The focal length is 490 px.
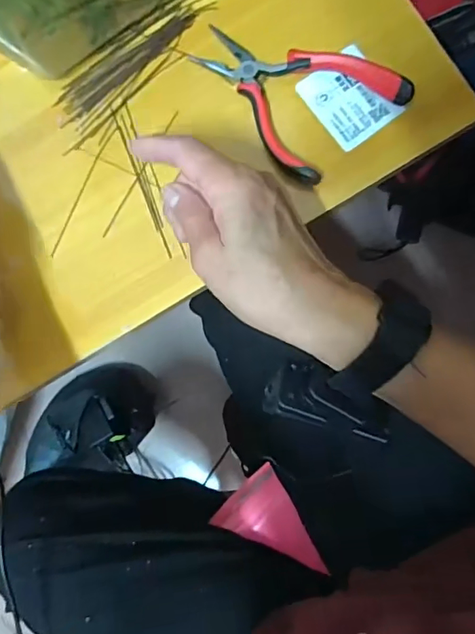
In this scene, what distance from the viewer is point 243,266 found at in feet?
0.787

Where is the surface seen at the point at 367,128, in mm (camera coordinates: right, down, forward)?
(87, -126, 329)

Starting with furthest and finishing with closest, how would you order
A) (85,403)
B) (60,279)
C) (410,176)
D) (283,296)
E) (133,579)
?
(85,403)
(410,176)
(133,579)
(60,279)
(283,296)

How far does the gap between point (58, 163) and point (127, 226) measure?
0.225ft

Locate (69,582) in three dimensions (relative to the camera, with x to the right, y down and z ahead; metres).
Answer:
(-0.143, 0.225, 0.419)

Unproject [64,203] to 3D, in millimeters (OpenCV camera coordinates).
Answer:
(-123, -80, 349)

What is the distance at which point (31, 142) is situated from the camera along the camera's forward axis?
1.156 feet

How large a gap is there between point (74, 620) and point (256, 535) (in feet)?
0.595

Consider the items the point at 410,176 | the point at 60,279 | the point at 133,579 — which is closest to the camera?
the point at 60,279

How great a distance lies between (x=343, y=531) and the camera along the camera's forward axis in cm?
42.7

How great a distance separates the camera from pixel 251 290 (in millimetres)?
241

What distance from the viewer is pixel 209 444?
33.07 inches

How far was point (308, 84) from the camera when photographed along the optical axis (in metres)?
0.334

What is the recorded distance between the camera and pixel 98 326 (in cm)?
33.7

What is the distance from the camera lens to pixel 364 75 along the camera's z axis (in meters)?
0.315

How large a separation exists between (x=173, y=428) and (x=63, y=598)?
0.444 meters

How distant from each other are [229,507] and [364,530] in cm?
17.6

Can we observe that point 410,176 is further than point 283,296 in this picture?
Yes

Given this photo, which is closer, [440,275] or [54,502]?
[54,502]

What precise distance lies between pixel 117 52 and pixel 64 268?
0.521 feet

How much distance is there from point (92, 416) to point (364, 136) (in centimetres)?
62.3

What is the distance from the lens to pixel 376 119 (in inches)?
12.93

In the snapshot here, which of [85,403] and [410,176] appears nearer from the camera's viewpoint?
[410,176]
